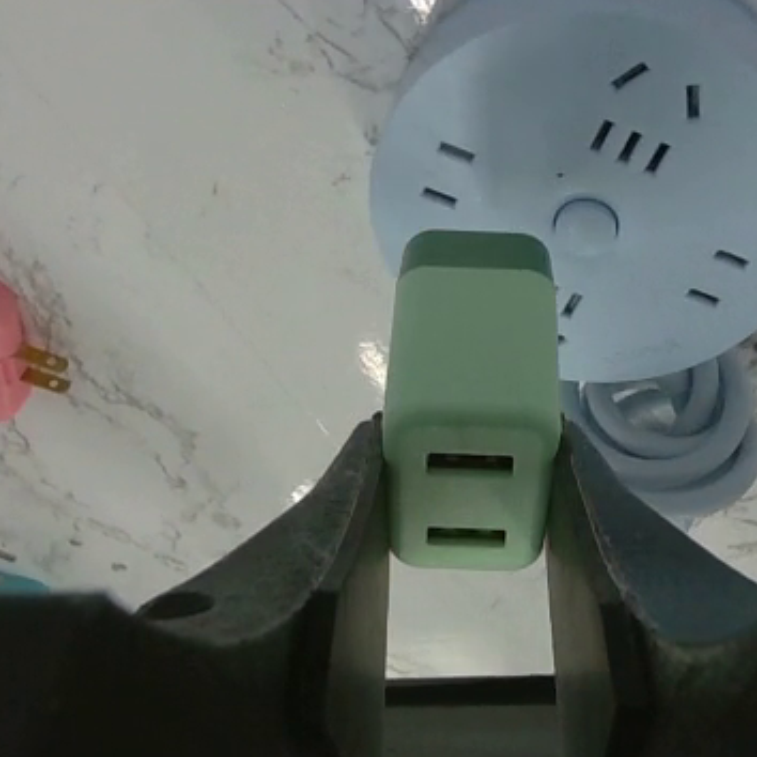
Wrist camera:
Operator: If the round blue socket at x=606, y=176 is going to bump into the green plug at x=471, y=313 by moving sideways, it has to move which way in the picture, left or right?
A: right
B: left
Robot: B
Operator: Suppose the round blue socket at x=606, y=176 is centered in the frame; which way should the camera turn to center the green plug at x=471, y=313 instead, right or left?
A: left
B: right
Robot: A
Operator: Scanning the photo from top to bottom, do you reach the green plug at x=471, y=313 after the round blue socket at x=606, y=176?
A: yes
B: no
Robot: A
